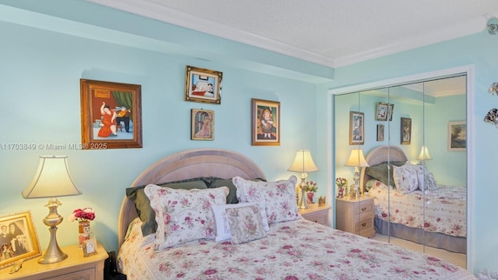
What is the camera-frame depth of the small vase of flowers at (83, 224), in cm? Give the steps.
Edge pixels: (81, 208), (81, 246)
True size across the line of sight ≈ 28.5 cm
Size in the image = 246 - 208 = 38 px
Focal length ≈ 290 px
Distance from the camera = focal length × true size / size in the image = 290 × 28.5 / 38 = 217.5 cm
